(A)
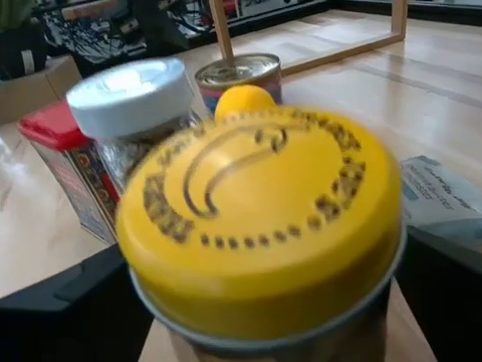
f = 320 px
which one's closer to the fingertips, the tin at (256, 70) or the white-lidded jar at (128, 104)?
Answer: the white-lidded jar
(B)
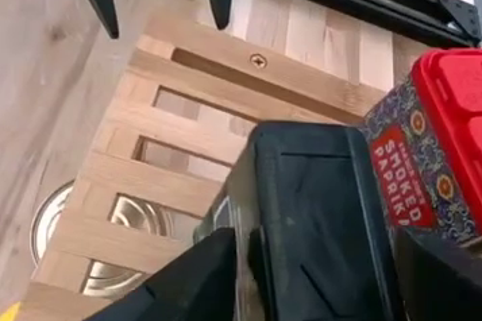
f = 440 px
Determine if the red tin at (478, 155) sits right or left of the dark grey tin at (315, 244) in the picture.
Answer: right
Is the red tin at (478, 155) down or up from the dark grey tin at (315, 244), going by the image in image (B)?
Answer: up
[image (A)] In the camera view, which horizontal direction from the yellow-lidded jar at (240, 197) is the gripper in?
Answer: right
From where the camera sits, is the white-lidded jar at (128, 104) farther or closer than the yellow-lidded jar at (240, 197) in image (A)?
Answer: farther
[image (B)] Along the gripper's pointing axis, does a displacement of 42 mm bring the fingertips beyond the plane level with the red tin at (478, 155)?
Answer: yes
